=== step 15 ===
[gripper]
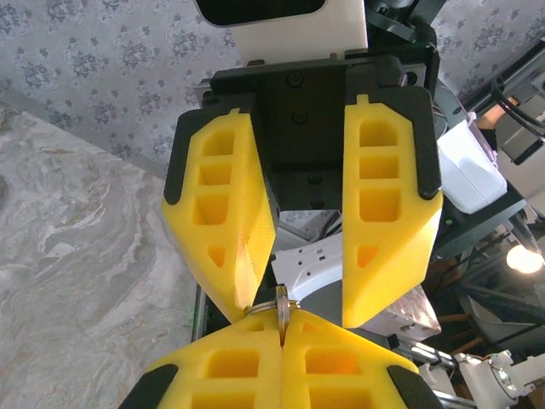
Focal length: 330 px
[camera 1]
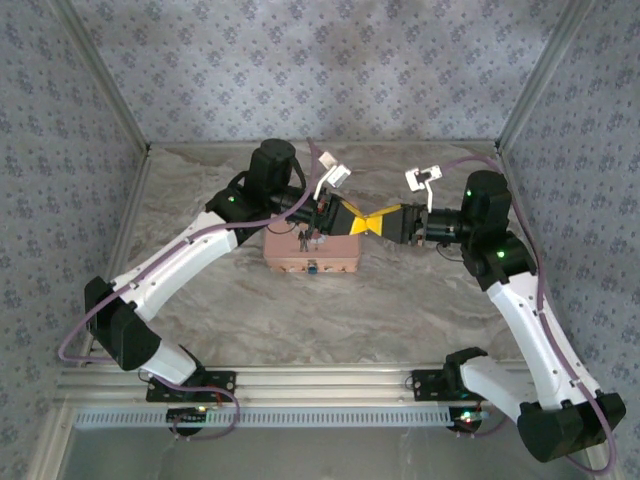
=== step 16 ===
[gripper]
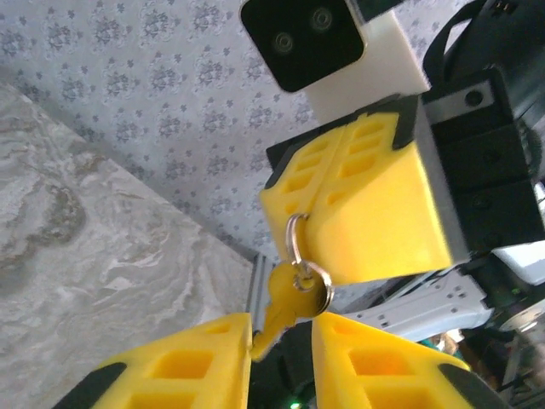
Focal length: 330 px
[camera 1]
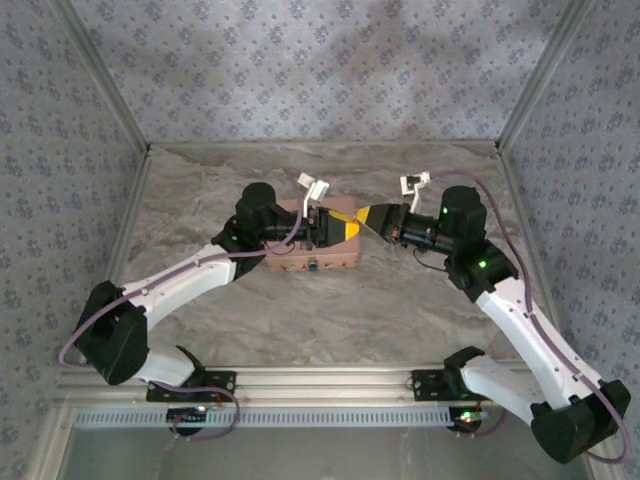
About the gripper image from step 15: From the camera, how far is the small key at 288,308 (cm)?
9 centimetres.
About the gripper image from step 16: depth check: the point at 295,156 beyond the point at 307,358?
No.
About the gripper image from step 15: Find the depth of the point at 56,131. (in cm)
55 centimetres.
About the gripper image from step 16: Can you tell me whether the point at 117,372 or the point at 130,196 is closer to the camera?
The point at 117,372.
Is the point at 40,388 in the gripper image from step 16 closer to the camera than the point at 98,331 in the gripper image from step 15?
Yes.
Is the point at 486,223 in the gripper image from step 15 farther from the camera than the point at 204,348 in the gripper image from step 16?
Yes.
